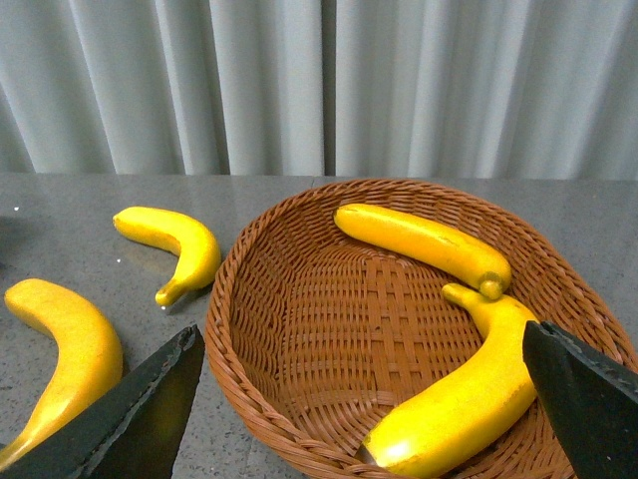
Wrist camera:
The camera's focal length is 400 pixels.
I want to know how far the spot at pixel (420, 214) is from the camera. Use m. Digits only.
0.420
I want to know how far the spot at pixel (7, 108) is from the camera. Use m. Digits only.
0.618
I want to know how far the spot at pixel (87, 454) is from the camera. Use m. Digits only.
0.060
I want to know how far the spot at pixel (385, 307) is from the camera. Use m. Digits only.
0.332
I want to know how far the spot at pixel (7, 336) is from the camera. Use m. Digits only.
0.322
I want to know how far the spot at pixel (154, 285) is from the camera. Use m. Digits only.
0.380
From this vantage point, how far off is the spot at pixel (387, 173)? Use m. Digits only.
0.657
